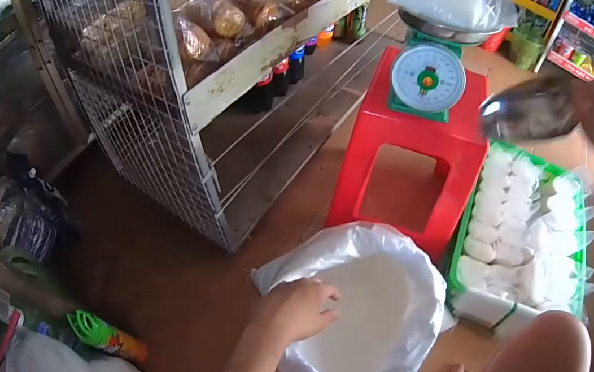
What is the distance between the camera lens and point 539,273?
29.37 inches

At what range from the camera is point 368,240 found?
702 millimetres

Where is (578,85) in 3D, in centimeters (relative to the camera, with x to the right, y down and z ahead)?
(36.8, -13.9, 33.6)

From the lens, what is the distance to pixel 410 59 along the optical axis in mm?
579

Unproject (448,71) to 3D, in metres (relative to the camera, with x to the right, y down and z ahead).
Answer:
(0.269, -0.212, 0.565)

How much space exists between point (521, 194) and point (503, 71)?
105.4 cm

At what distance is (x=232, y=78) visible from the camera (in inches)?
21.03

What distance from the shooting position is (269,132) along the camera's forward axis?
1155mm

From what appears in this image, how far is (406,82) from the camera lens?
1.990ft

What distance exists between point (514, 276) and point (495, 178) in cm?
32.9

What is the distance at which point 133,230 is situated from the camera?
1.021 metres

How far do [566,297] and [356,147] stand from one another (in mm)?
717

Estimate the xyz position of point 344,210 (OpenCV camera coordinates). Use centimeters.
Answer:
(12.1, 6.2, 88.6)

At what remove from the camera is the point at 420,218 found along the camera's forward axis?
1223mm

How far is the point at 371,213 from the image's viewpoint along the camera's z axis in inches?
45.43
